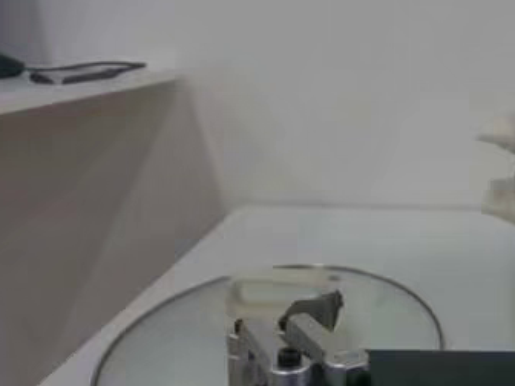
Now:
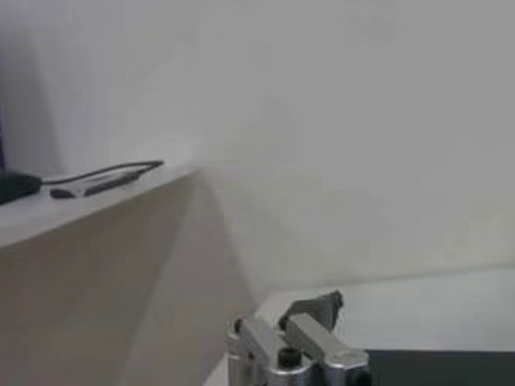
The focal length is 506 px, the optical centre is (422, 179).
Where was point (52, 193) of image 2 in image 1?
[32, 77]
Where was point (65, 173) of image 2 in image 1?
[48, 64]
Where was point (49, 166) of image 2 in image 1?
[36, 56]
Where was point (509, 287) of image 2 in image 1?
[466, 228]
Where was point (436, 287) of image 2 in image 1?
[398, 220]
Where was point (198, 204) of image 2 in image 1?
[180, 112]
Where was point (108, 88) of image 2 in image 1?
out of view
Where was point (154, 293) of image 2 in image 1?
[130, 192]
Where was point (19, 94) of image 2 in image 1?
out of view
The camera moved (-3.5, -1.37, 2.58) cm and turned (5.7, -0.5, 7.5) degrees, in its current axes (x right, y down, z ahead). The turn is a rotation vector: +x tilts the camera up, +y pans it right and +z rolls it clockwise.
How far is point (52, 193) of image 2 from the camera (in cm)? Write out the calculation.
Same point in image 1: (32, 77)
Lens distortion: too large to triangulate
Depth ≈ 50.8 cm
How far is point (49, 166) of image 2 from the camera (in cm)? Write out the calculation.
Same point in image 1: (36, 56)
Lens distortion: too large to triangulate
Depth ≈ 74.3 cm
